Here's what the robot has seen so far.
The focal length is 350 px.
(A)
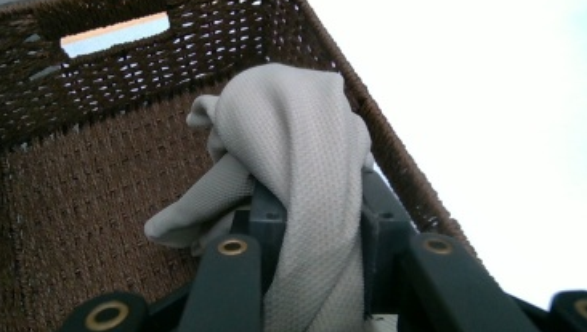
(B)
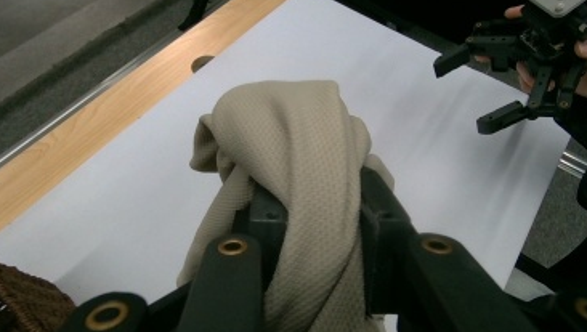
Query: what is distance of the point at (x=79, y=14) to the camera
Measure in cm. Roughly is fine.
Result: 144 cm
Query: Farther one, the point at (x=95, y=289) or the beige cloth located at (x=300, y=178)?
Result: the point at (x=95, y=289)
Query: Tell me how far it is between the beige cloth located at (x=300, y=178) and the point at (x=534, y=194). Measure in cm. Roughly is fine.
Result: 49 cm
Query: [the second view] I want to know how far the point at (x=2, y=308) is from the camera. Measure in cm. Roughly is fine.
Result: 32 cm
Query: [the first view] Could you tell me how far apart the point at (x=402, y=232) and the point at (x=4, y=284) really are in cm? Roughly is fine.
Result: 27 cm
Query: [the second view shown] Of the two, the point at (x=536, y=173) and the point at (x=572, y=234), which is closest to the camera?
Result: the point at (x=536, y=173)
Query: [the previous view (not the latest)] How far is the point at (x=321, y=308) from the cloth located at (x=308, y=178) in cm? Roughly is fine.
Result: 3 cm
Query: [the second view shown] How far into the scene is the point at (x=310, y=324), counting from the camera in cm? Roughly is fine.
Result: 8 cm
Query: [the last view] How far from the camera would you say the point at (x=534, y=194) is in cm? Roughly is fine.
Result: 46 cm
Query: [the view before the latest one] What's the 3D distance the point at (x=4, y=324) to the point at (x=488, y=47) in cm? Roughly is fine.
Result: 51 cm
